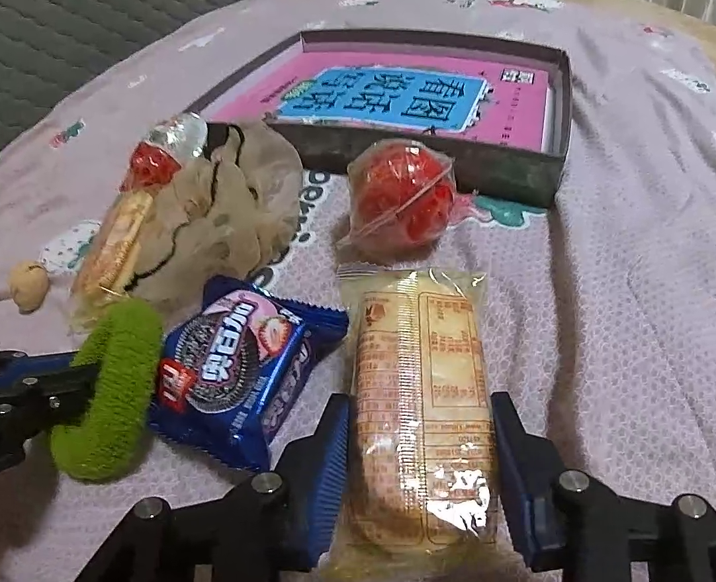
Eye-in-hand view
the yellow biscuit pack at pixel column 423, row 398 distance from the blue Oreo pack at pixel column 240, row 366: 6.7 centimeters.
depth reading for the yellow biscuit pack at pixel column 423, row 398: 10.4 centimeters.
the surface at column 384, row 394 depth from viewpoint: 10.7 centimeters.
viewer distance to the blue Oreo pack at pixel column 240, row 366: 13.6 centimeters.
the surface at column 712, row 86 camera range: 33.3 centimeters.
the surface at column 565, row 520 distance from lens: 6.1 centimeters.
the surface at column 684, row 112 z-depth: 28.1 centimeters.
